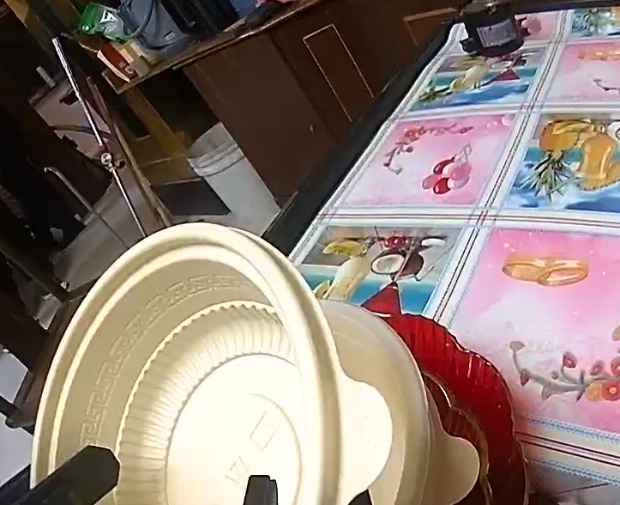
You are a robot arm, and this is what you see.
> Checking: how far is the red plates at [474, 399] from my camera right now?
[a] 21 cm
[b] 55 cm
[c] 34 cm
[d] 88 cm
a
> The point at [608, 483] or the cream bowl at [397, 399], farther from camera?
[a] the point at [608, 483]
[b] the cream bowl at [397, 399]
a
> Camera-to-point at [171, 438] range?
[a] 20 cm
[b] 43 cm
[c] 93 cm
a
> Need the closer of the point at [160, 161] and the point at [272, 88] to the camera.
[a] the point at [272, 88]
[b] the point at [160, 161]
a
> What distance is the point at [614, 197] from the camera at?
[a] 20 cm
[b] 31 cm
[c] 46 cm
b
